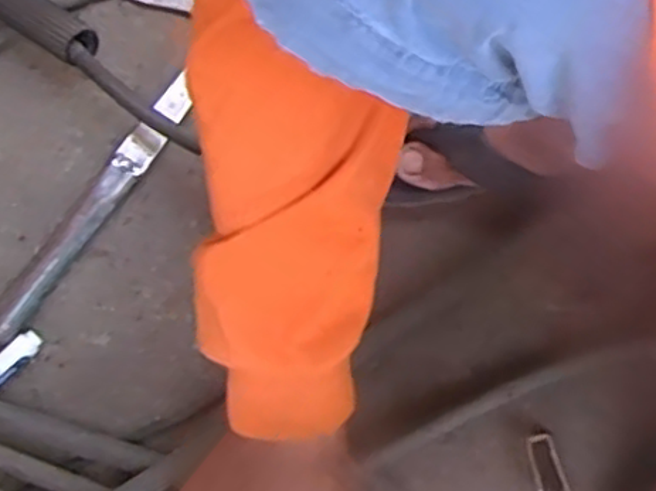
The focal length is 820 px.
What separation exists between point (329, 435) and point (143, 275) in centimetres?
21.0

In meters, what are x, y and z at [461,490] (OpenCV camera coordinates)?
(0.081, 0.147, 0.496)

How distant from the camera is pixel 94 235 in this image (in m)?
0.562

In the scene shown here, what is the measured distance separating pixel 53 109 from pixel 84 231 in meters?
0.104

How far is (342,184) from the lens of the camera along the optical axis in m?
0.362

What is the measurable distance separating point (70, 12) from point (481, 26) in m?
0.508

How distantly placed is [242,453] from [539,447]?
18.6 centimetres

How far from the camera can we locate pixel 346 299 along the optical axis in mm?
393

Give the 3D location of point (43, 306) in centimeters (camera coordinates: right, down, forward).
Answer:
(-18.2, 3.9, 55.6)

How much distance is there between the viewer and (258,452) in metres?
0.414

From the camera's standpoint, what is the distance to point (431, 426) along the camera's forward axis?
0.509 m

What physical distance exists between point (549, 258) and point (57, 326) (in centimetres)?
32.3

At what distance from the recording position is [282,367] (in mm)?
380

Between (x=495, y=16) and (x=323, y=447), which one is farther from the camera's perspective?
(x=323, y=447)

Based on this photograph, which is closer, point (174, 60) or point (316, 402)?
point (316, 402)

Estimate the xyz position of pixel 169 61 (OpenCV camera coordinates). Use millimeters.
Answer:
(-114, -134, 604)

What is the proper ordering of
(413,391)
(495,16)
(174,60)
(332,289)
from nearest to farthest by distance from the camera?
(495,16) → (332,289) → (413,391) → (174,60)

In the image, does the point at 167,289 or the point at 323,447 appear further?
the point at 167,289

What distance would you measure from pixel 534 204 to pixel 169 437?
0.907 feet

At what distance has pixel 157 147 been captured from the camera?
58.4 cm

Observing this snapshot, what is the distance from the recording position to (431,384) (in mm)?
520

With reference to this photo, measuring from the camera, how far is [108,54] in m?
0.620

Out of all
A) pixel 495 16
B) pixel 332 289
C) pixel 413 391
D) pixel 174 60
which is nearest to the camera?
pixel 495 16
